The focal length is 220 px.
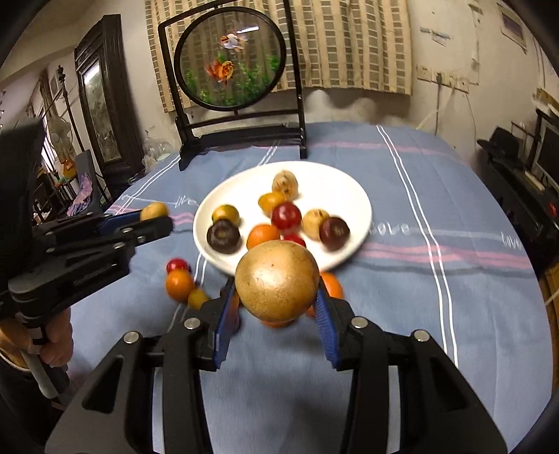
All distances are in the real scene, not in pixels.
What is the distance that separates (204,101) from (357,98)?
818 millimetres

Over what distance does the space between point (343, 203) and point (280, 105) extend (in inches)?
38.32

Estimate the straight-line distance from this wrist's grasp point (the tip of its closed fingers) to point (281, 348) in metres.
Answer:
0.10

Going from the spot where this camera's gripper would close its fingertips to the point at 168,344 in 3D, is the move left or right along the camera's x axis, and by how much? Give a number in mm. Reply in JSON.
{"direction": "left", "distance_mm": 38}

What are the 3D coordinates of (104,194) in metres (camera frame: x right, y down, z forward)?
(-1.763, -0.341, 1.656)

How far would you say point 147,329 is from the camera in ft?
0.69

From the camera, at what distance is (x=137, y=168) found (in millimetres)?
1336

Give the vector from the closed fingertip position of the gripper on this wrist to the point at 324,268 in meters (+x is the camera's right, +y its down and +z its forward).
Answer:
(0.047, 0.004, 0.084)

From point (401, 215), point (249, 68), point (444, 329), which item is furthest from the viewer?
point (249, 68)

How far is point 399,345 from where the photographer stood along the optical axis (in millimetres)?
62

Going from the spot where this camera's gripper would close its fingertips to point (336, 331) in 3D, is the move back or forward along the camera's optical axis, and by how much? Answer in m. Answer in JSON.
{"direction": "back", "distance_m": 0.060}

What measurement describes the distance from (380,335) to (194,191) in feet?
1.41

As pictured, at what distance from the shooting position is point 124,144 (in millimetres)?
1208

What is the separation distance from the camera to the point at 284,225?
0.27m

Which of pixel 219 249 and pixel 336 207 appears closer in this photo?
pixel 219 249

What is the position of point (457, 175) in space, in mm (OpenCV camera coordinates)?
(400, -115, 338)

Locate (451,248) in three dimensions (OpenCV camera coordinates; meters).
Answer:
(0.239, 0.028, 0.220)

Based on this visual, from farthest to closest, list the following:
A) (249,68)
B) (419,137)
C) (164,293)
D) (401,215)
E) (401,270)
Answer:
(419,137)
(249,68)
(401,215)
(164,293)
(401,270)

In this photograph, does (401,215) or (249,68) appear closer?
(401,215)

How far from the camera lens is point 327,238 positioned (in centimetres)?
24.3

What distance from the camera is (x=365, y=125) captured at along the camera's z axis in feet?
1.88

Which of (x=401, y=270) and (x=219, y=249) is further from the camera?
(x=219, y=249)

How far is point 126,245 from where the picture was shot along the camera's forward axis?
0.11 m

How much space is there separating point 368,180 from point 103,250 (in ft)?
1.30

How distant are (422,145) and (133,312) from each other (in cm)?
70.7

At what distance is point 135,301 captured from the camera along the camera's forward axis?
0.796 feet

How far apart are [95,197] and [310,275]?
216.7 centimetres
